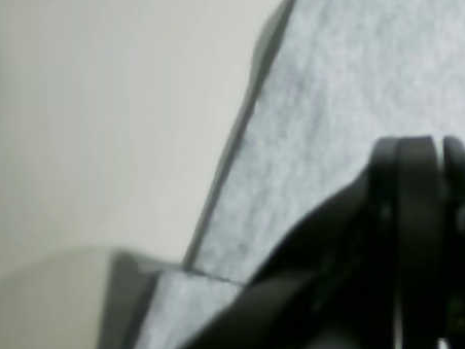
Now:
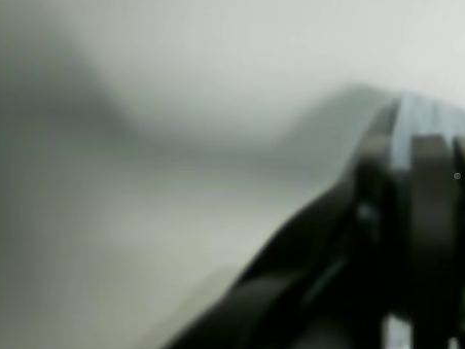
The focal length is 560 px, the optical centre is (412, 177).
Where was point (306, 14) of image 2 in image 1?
out of view
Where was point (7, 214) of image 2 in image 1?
out of view
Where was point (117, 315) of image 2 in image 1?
out of view
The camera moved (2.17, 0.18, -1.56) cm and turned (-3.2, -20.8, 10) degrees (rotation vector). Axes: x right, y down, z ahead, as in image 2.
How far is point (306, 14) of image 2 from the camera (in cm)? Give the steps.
Same point in image 1: out of view, so can't triangulate
Depth by eye ≈ 25.9 cm
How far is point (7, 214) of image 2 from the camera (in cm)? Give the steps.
Same point in image 1: out of view, so can't triangulate
Depth by eye ≈ 24.4 cm
